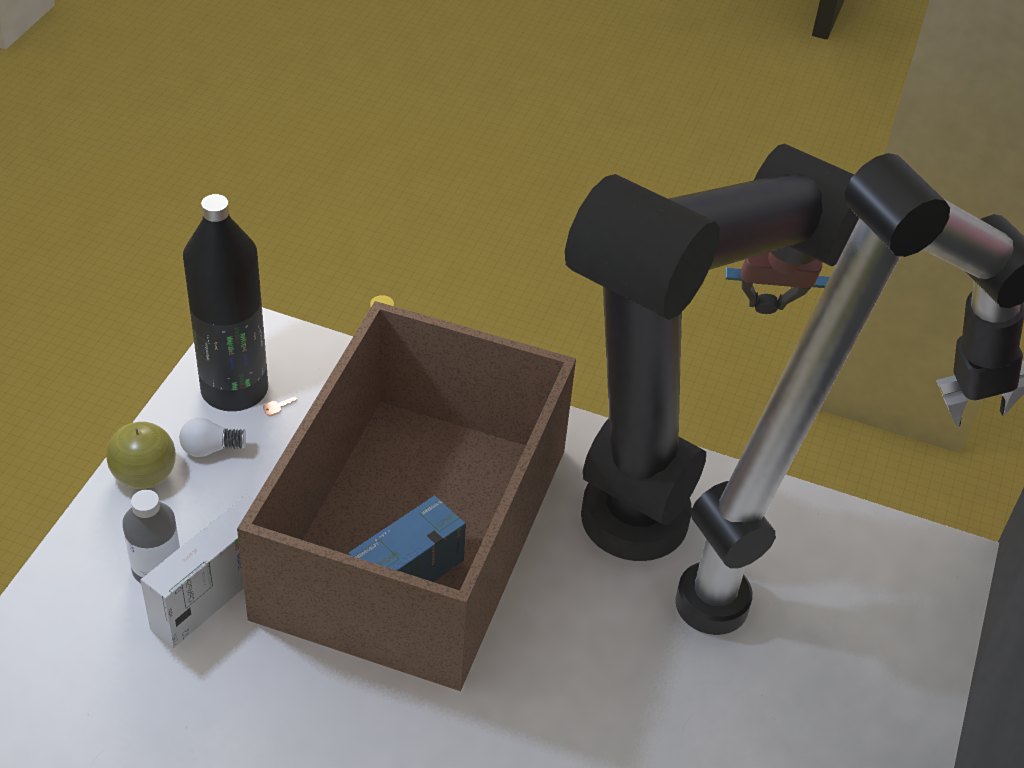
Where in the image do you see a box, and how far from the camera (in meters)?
[419, 542], 1.746 meters

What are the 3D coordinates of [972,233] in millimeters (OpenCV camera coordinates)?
(441, -144, 1466)

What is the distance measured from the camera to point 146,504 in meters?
1.70

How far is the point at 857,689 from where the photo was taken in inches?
68.28

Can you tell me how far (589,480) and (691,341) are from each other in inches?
63.00

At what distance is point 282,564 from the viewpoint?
5.398 feet

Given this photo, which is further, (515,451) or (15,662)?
(515,451)

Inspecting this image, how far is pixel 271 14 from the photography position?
4.14 m

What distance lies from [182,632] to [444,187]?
2.11m

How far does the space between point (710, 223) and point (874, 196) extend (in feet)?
0.49

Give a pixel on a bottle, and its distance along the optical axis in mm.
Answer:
(226, 310), 1838 mm

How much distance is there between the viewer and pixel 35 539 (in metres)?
2.90

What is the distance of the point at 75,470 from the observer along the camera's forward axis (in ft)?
9.90

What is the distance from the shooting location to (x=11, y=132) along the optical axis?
3729 mm

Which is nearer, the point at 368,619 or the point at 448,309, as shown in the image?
the point at 368,619

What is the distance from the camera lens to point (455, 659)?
1661 mm

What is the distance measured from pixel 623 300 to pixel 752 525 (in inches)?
13.06

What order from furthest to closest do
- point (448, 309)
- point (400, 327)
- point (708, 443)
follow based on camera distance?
point (448, 309), point (708, 443), point (400, 327)

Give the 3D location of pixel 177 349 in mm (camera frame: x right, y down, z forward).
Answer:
(-713, -73, 3260)
